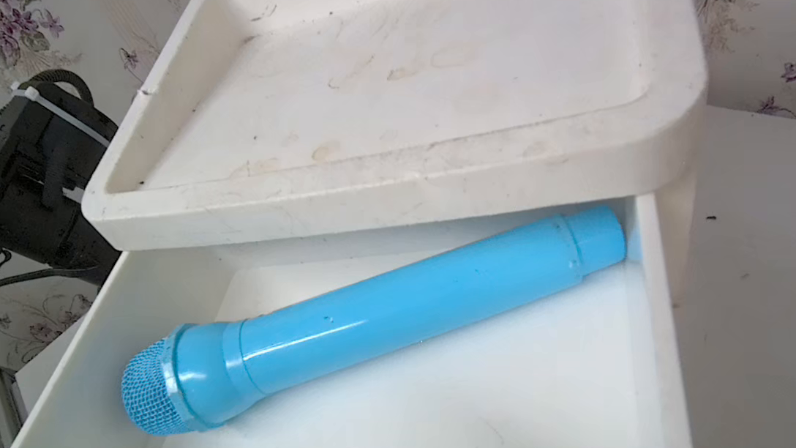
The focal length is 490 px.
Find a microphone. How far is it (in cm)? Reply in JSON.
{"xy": [195, 380], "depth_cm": 21.8}
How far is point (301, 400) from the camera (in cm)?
23.2
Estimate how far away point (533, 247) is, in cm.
20.1
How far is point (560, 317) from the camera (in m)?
0.204
